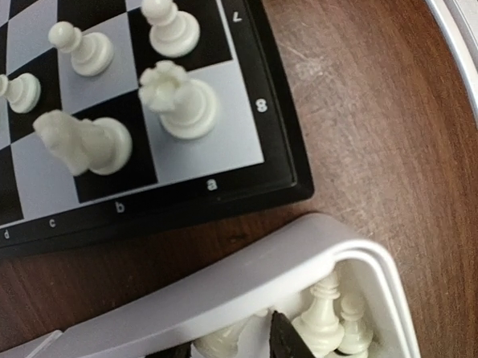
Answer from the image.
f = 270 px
In the pointing direction, the distance still to close between the jaws and the board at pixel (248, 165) is one centimetre.
For the TCP to aim directly at the board, the required in-plane correction is zero centimetres to the right and six centimetres up.
